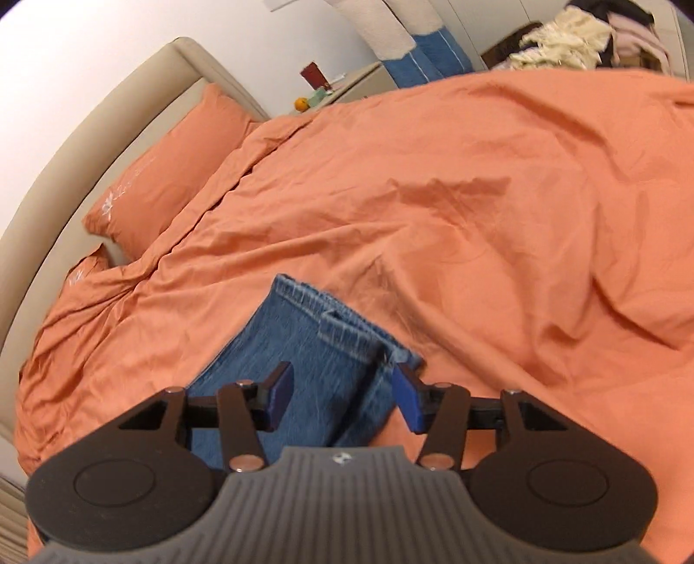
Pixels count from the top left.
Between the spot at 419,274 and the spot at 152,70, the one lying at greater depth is the spot at 152,70.
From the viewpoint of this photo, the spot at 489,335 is 0.158 meters away.
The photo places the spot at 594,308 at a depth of 0.133 meters.
